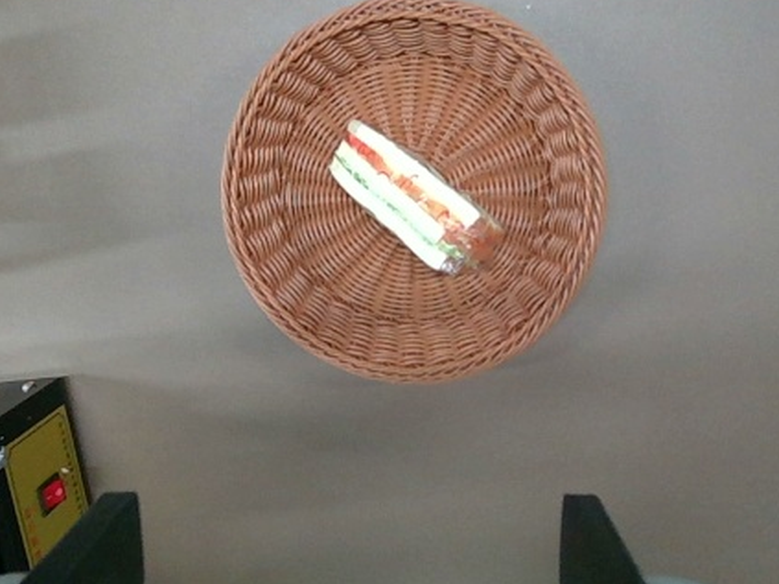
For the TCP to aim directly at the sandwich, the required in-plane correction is 0.014 m right and 0.049 m up.
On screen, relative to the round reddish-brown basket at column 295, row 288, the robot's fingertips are lower.
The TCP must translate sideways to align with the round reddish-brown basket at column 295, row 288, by 0.080 m left.
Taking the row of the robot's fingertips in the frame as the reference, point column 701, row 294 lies above it.
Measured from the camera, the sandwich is 0.501 m away.
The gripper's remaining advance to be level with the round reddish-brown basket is 0.430 m.
